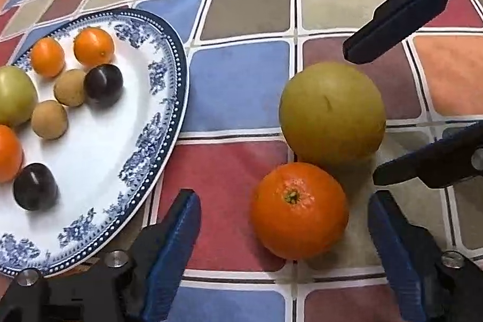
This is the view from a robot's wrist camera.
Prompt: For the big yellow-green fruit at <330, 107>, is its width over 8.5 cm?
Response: No

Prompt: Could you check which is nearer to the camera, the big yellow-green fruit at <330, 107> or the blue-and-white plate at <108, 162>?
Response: The big yellow-green fruit, by the look of it.

